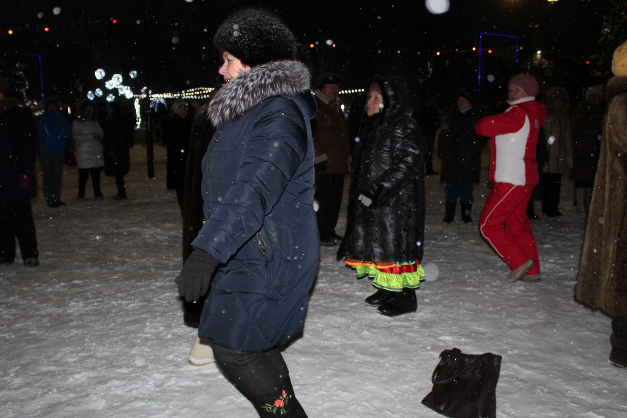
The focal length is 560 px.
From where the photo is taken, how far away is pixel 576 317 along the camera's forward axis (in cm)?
412

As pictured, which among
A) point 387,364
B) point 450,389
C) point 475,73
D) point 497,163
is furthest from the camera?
point 475,73

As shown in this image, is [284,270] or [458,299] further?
[458,299]

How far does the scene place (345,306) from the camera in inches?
173

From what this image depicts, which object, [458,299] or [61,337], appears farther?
[458,299]

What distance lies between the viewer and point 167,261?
5.81 metres

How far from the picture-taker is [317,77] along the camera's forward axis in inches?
1443

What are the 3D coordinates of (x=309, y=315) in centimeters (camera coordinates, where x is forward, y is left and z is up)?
(416, 3, -80)

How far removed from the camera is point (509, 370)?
322cm

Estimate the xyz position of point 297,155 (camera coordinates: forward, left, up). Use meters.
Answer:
(2.02, 0.06, 0.19)

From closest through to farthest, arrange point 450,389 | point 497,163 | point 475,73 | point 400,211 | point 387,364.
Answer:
point 450,389
point 387,364
point 400,211
point 497,163
point 475,73

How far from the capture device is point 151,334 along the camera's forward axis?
3761mm

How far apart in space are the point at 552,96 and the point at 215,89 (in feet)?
21.7

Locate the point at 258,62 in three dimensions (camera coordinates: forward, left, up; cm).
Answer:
(221, 22, 58)

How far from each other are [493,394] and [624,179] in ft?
4.71

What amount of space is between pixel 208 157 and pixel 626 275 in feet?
8.03

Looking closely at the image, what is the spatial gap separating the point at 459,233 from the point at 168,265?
372cm

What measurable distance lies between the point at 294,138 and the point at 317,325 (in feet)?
7.23

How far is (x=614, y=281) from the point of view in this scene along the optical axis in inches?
127

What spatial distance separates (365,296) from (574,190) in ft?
19.4

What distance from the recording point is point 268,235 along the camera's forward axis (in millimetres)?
2057

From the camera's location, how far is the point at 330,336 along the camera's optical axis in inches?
148

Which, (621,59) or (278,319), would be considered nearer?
(278,319)
